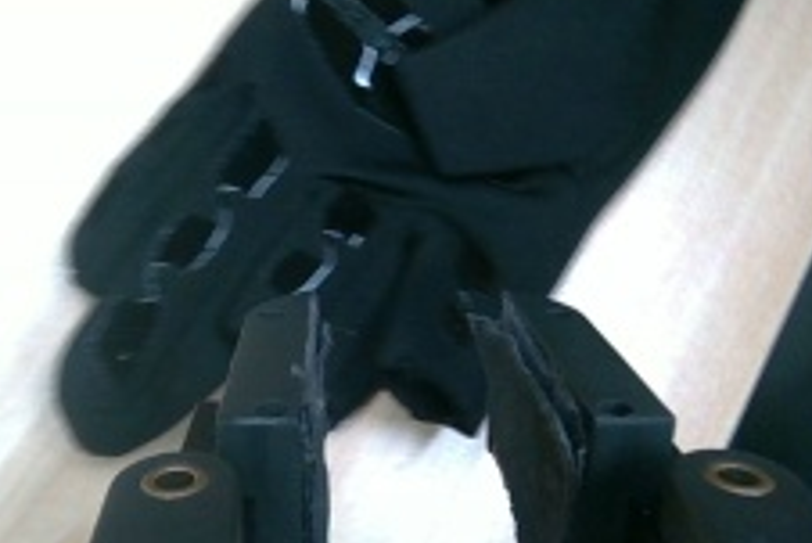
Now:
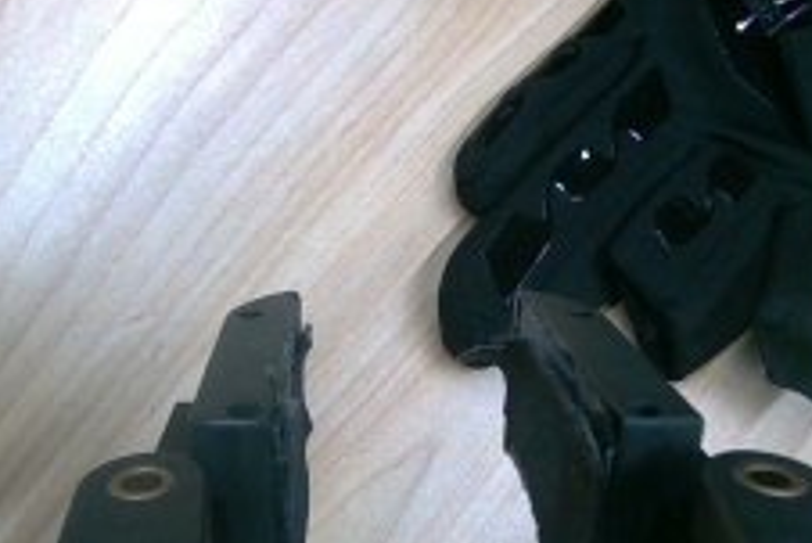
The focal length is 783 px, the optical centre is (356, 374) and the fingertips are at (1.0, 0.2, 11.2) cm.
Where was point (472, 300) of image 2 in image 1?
[87, 390]
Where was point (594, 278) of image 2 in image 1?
[218, 346]
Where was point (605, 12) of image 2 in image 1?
[214, 66]
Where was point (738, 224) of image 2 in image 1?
[364, 264]
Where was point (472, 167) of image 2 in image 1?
[85, 252]
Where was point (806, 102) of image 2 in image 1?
[428, 125]
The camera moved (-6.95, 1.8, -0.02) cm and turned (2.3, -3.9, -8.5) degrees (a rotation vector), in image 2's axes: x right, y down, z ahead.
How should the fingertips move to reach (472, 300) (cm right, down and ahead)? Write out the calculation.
In image 1: (87, 390)
Lens distortion: small
Corrected for the turn = (87, 390) rotated by (-2.3, 3.9, 8.5) degrees = (143, 385)
Shift in x = 143 - 472 = -329 px
Pixels from centre = 143 - 356 = -213 px
Depth = (focal length * move right - pixels from centre * move ahead) / shift = (783 * (-6.95) - (-213) * (-0.02)) / (-329) = (-5441.85 - 4.26) / (-329) = -5446.11 / (-329) = 16.6 cm
Right of the camera = (x - centre x) * depth / focal length = (472 - 356) * 16.6 / 783 = 2.5 cm
Down from the camera = (y - centre y) * depth / focal length = (300 - 374) * 16.6 / 783 = -1.6 cm
From the fingertips = (right, down, depth) - fingertips = (2.5, -1.6, 16.6) - (1.0, 0.2, 11.2) = (1.5, -1.8, 5.4) cm
Between the fingers? no
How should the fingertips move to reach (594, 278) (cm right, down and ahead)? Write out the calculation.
In image 1: (218, 346)
Lens distortion: small
Corrected for the turn = (218, 346) rotated by (-2.3, 3.9, 8.5) degrees = (276, 362)
Shift in x = 276 - 594 = -318 px
Pixels from centre = 276 - 356 = -80 px
Depth = (focal length * move right - pixels from centre * move ahead) / shift = (783 * (-6.95) - (-80) * (-0.02)) / (-318) = (-5441.85 - 1.6) / (-318) = -5443.45 / (-318) = 17.1 cm
Right of the camera = (x - centre x) * depth / focal length = (594 - 356) * 17.1 / 783 = 5.2 cm
Down from the camera = (y - centre y) * depth / focal length = (278 - 374) * 17.1 / 783 = -2.1 cm
From the fingertips = (right, down, depth) - fingertips = (5.2, -2.1, 17.1) - (1.0, 0.2, 11.2) = (4.2, -2.3, 5.9) cm
Between the fingers? no
